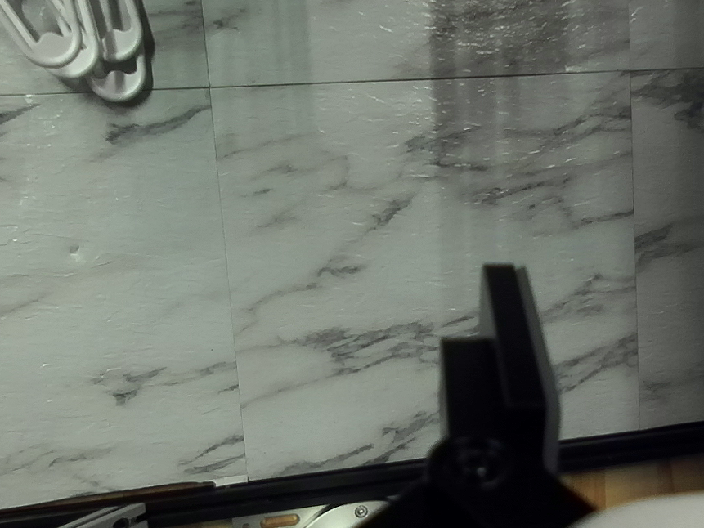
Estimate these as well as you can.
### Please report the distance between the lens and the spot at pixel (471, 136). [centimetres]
Around 63.5 centimetres.

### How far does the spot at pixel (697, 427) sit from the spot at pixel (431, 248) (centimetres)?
Around 26.7 centimetres.

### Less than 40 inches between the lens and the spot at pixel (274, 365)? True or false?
True.

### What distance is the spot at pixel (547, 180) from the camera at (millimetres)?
Around 647 millimetres.

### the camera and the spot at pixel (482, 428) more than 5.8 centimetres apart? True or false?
True.

